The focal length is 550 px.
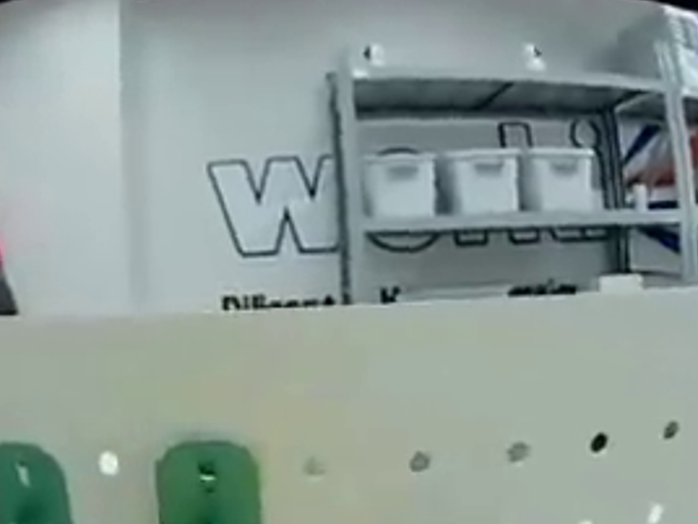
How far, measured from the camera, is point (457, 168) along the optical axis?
6.655ft

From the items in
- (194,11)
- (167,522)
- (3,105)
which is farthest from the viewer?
(194,11)

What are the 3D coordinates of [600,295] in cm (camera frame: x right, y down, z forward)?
(6.6, 0.8, 13.2)

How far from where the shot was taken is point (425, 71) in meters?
2.02

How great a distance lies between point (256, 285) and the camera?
254.6 cm

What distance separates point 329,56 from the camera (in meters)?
2.60

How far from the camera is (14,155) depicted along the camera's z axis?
218.0cm

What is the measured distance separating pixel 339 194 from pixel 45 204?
1.36m

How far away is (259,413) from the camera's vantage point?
0.12 meters

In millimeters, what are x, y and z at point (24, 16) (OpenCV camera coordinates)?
(-1530, -1260, 2192)

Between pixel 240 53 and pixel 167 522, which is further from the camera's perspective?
pixel 240 53

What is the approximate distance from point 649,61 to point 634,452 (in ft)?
9.45

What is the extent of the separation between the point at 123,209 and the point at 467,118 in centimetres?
168.3

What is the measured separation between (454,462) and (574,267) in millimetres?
2751

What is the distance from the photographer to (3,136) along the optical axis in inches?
85.69

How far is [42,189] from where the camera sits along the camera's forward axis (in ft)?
7.20

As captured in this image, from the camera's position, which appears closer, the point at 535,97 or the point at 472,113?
the point at 535,97

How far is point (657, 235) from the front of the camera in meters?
2.66

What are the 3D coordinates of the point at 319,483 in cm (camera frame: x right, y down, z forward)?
(-0.5, 5.3, 12.6)

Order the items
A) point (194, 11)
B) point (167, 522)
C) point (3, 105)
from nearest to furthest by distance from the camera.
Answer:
point (167, 522), point (3, 105), point (194, 11)

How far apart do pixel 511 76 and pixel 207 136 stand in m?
1.43

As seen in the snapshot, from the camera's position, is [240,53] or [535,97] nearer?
[535,97]

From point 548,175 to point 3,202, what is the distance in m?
2.36
